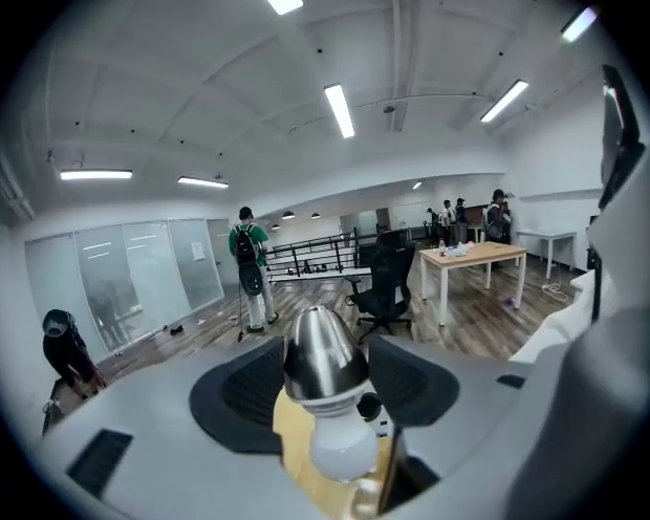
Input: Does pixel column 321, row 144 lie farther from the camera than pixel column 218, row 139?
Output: yes
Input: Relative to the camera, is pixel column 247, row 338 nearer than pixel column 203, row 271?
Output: yes
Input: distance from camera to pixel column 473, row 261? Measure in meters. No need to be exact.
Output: About 1.3m.
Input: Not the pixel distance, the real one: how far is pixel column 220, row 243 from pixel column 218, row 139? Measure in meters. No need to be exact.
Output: ~2.8m
